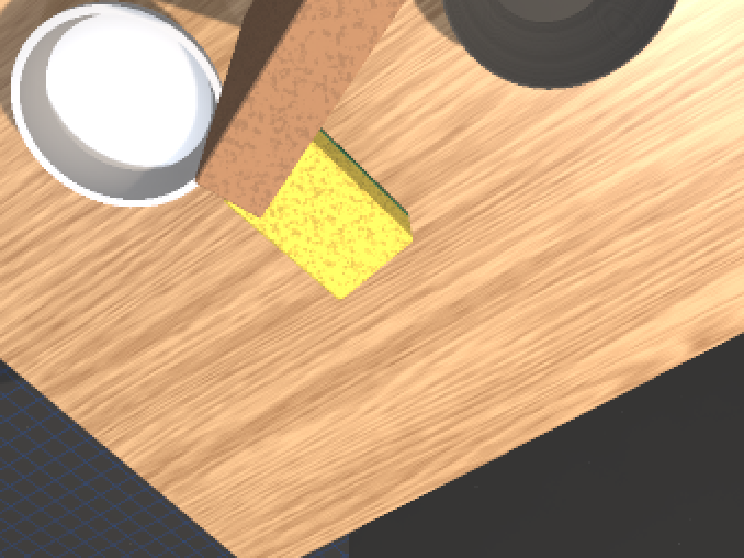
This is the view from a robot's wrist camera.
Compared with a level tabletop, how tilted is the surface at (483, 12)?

47 degrees.

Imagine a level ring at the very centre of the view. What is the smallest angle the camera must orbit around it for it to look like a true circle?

31 degrees.

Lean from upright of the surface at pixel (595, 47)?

40 degrees.

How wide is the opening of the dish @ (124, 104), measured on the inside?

9.7 centimeters.

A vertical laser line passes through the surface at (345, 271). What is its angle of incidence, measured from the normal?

0 degrees.

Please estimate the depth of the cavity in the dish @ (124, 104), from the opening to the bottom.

2.5 centimeters.

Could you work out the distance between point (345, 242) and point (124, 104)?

13.8 centimeters.

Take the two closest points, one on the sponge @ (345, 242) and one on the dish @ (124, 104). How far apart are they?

1.5 centimeters.

